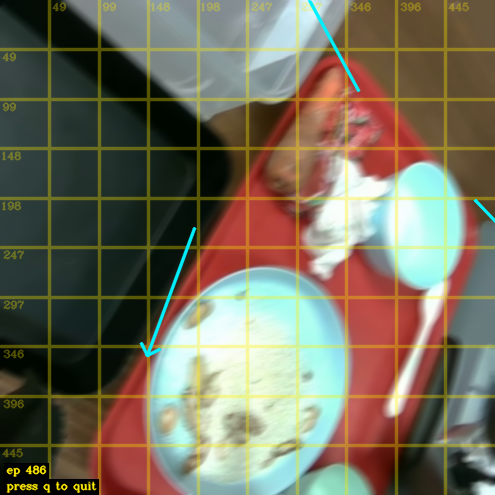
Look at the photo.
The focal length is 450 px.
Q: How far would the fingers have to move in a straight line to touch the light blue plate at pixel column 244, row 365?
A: roughly 0.266 m
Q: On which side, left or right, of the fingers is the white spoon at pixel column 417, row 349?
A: right
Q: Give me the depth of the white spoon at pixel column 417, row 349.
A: roughly 0.474 m
